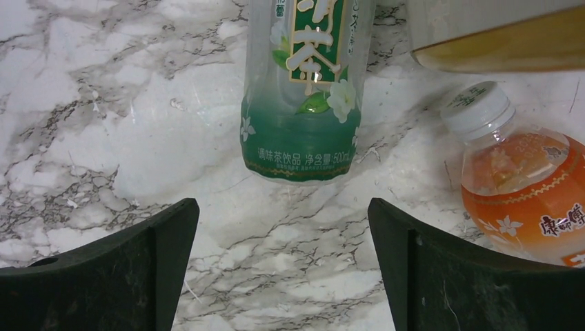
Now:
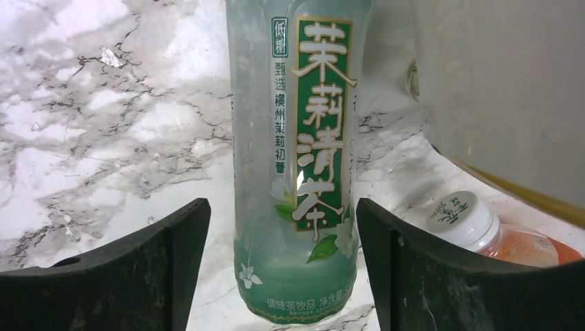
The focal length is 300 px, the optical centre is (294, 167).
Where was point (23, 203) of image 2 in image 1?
[56, 75]
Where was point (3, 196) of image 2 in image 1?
[37, 66]
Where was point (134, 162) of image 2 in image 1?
[161, 40]
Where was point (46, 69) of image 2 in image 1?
out of view
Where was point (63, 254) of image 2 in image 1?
[90, 129]
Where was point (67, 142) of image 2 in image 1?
[99, 14]
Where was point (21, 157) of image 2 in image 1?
[55, 27]
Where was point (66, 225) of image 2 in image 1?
[94, 101]
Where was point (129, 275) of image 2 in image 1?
on the gripper
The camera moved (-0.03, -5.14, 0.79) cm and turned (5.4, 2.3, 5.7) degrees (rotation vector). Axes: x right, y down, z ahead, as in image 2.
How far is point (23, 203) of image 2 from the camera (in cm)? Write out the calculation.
Match in image 1: (56, 75)
Lens distortion: small
Without the rotation = (56, 75) rotated by (-5.4, -2.3, -5.7) degrees = (34, 127)
Shift in y = 127 - 203 = -76 px
Pixels from centre = 127 - 167 = -40 px
Depth = (focal length · move down - pixels from centre · move ahead) / shift = (300 · (-5.14) - (-40) · 0.79) / (-76) = (-1542 - (-31.6)) / (-76) = -1510.4 / (-76) = 19.9 cm
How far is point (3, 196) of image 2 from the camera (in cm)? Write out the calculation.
Match in image 1: (37, 66)
Lens distortion: small
Without the rotation = (37, 66) rotated by (-5.4, -2.3, -5.7) degrees = (14, 120)
Shift in y = 120 - 196 = -76 px
Pixels from centre = 120 - 167 = -47 px
Depth = (focal length · move down - pixels from centre · move ahead) / shift = (300 · (-5.14) - (-47) · 0.79) / (-76) = (-1542 - (-37.13)) / (-76) = -1504.87 / (-76) = 19.8 cm
